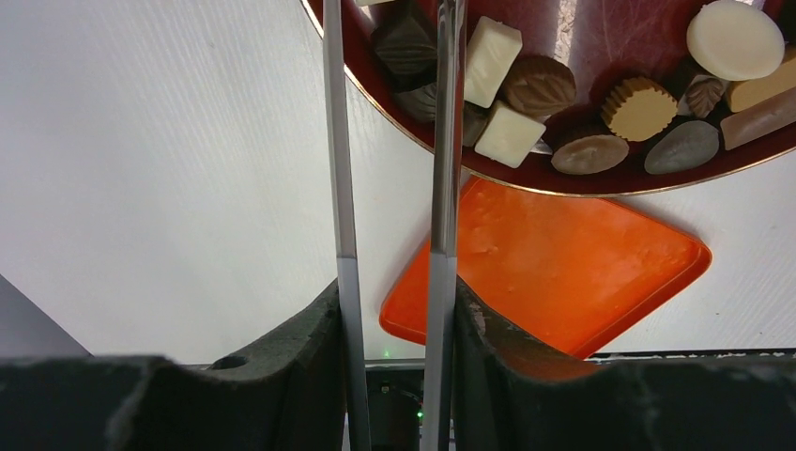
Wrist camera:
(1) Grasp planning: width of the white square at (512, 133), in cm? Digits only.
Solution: 2.6
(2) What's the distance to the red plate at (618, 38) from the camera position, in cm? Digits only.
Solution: 18.6
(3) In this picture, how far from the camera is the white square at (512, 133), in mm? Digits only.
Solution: 203
